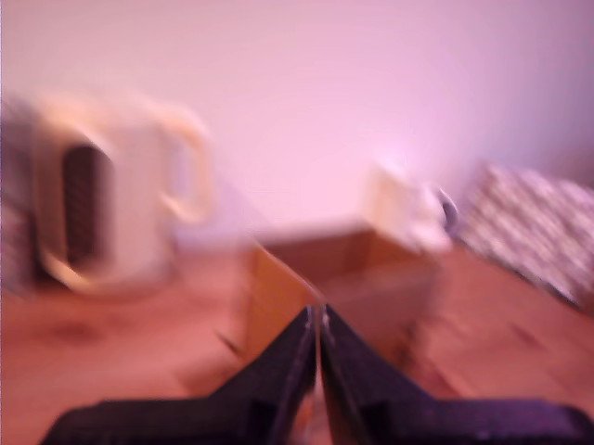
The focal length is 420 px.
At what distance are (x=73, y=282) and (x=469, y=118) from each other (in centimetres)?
71.3

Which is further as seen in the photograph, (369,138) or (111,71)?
(369,138)

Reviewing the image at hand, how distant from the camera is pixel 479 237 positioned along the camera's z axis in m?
0.744

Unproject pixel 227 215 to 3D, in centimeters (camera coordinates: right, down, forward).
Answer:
(-11.3, -1.7, 65.6)

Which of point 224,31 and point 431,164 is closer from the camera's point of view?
point 224,31

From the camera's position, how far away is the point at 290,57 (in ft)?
2.050

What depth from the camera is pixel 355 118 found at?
70.7cm

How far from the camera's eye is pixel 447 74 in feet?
2.432

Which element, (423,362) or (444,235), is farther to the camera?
(444,235)

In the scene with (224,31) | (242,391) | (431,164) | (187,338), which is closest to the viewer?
(242,391)

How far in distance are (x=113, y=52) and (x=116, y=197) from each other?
0.638 feet

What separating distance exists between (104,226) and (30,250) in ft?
0.268

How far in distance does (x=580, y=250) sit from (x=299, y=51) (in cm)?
51.9

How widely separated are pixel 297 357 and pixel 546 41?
0.917 m

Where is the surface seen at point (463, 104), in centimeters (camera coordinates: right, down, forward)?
(30.4, -22.6, 78.0)

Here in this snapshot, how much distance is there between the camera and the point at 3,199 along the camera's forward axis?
0.432m

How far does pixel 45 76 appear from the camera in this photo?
50.5 cm

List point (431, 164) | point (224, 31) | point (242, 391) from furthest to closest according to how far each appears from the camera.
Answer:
point (431, 164), point (224, 31), point (242, 391)

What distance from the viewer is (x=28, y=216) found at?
1.479 feet

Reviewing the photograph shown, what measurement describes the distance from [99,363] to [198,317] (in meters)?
0.104

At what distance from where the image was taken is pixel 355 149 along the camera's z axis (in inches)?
28.89

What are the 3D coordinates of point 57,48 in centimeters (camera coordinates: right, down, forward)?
(-28.8, -21.1, 49.9)

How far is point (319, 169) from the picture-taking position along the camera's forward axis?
720 millimetres
